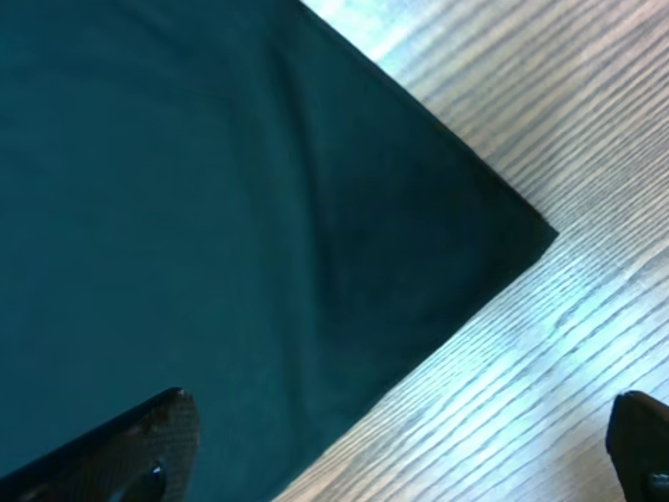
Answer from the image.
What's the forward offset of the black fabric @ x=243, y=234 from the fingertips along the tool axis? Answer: roughly 142 millimeters
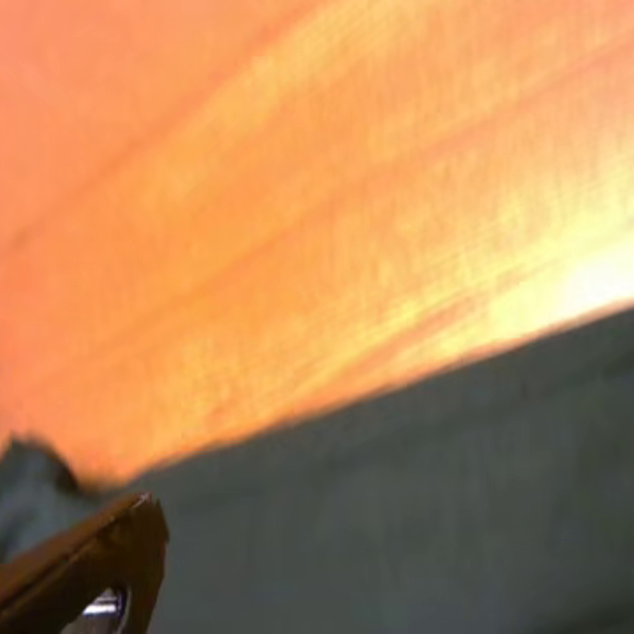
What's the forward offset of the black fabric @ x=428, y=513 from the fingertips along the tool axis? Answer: roughly 143 millimeters
